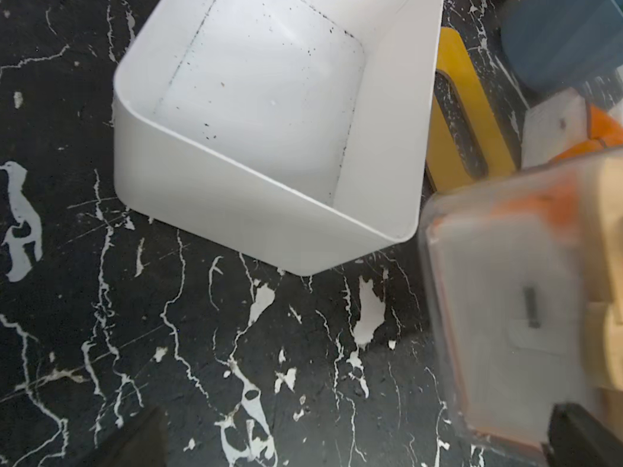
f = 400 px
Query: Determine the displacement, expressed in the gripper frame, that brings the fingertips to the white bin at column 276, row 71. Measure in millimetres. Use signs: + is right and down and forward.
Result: (-62, -38, +226)
